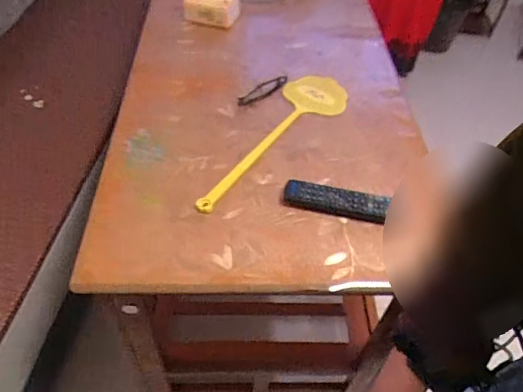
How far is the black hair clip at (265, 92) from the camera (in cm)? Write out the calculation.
Opposite edges: (237, 102), (287, 79)
Actual size: about 12.3 cm
Size in the image = sqrt((287 - 237)^2 + (102 - 79)^2) = 55 px
Focal length: about 440 px
Depth = focal length * actual size / size in the image = 440 * 12.3 / 55 = 98.4 cm
